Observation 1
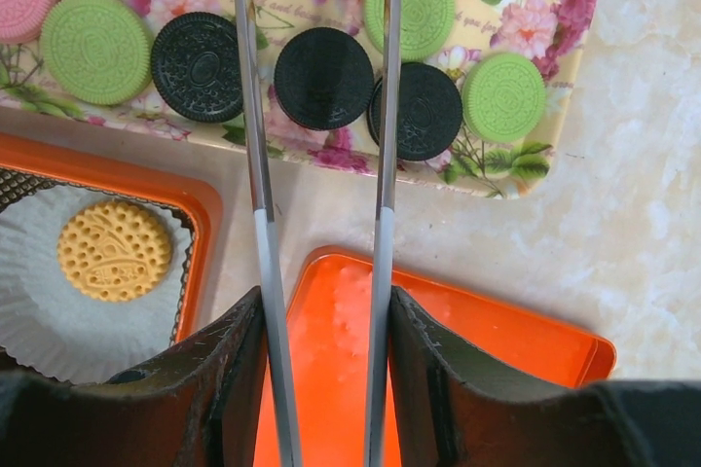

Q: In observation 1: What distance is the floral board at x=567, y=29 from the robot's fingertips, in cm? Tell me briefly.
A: Estimated at 18.5 cm.
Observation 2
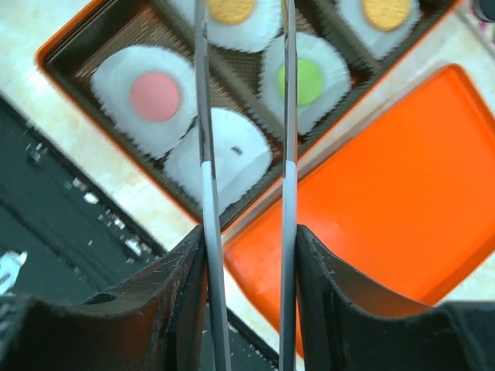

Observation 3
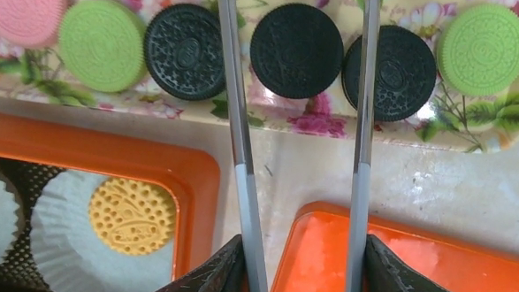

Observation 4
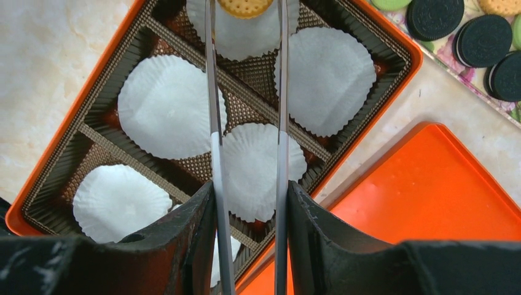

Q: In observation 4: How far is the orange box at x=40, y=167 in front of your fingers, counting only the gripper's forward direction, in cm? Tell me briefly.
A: 4.7 cm in the pointing direction.
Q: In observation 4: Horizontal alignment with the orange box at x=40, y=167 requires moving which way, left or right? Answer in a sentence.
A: Pretty sure it's left.
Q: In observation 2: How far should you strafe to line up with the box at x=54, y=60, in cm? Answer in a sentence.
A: I'd say 15.8 cm to the left.
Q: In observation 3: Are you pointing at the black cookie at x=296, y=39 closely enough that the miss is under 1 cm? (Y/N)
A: N.
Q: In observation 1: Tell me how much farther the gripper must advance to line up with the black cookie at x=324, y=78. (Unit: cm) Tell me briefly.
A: 9.9 cm or so.
